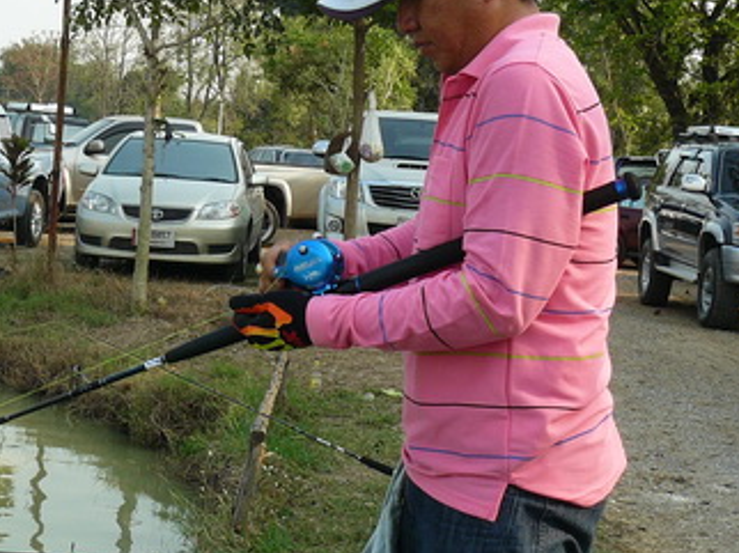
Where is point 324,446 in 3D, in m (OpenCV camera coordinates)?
(-0.23, 0.88, 7.68)

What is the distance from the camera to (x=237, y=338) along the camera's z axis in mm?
2872

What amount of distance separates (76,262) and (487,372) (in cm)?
1353

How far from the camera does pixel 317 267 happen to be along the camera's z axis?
278cm

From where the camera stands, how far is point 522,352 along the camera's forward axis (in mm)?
2454

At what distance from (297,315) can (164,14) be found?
10.7 m

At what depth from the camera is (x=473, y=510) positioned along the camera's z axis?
2447mm

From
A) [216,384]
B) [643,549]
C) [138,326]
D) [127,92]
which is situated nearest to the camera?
[643,549]

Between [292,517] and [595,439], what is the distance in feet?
13.9

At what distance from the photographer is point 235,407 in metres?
9.19

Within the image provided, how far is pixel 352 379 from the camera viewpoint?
1048cm

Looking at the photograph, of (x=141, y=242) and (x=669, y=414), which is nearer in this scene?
(x=669, y=414)

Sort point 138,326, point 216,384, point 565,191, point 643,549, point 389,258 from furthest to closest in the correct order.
point 138,326
point 216,384
point 643,549
point 389,258
point 565,191

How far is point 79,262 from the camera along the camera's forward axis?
1558 cm

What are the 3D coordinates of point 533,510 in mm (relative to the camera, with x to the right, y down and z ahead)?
(271, 387, 2467)

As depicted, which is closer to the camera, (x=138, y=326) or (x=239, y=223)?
(x=138, y=326)

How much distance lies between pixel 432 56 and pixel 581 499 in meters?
0.83

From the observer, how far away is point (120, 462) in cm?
921

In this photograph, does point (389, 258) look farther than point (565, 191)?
Yes

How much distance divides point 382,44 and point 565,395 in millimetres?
38728

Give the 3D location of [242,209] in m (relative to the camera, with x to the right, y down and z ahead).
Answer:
(-1.32, -0.69, 15.40)

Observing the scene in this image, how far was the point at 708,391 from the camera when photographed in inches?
433

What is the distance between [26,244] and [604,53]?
18.2 meters
